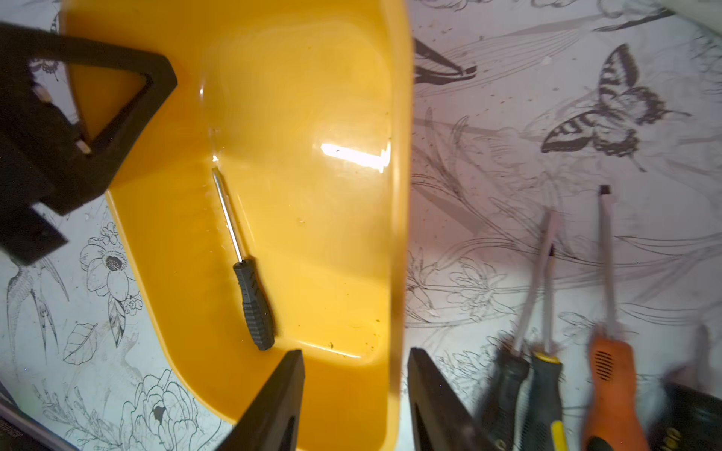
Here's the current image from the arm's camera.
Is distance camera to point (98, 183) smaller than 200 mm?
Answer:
yes
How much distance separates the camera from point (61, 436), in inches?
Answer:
10.9 in
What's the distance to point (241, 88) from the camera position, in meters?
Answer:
0.158 m
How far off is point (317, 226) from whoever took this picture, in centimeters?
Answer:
17.7 cm
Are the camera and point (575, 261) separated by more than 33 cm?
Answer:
no
